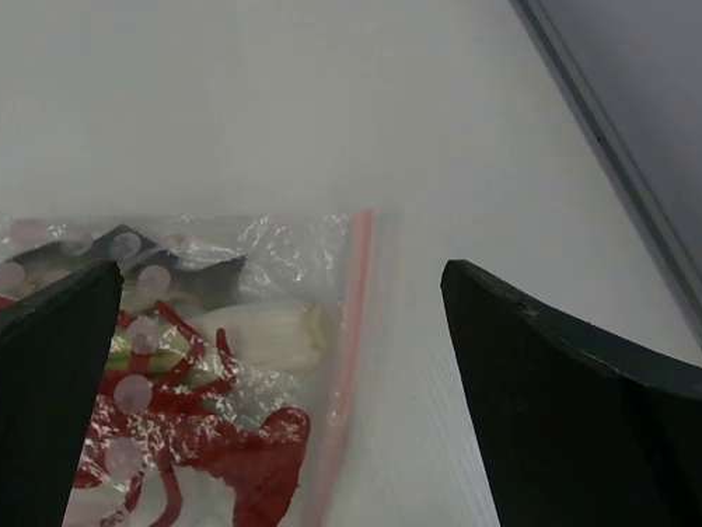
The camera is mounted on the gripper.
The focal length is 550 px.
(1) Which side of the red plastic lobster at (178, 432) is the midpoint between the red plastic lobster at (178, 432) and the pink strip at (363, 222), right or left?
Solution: right
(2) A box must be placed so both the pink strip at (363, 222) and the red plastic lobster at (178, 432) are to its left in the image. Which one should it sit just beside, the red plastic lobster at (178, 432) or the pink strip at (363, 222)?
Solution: the pink strip
